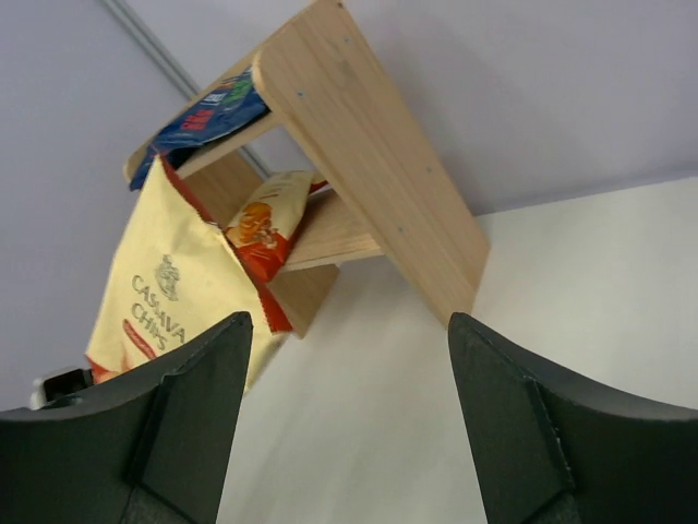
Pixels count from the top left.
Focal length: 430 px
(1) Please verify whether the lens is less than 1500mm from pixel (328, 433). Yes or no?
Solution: Yes.
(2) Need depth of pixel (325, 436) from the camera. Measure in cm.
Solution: 68.8cm.
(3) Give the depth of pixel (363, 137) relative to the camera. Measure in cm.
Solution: 53.6cm.
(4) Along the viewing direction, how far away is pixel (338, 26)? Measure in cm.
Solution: 52.5cm.
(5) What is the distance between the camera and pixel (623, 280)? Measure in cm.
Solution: 56.1cm.
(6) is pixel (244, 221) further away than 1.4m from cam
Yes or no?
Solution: No.
